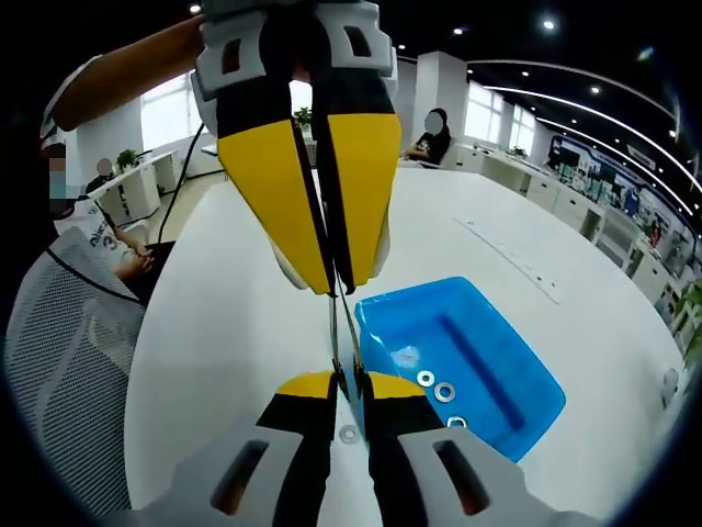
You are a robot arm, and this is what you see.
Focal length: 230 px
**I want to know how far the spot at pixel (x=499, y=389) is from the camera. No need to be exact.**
Roughly 16 cm from the viewpoint.

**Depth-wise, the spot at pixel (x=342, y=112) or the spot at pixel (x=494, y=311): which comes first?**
The spot at pixel (x=342, y=112), by the look of it.

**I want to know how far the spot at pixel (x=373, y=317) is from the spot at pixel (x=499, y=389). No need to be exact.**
It comes to 14 cm.

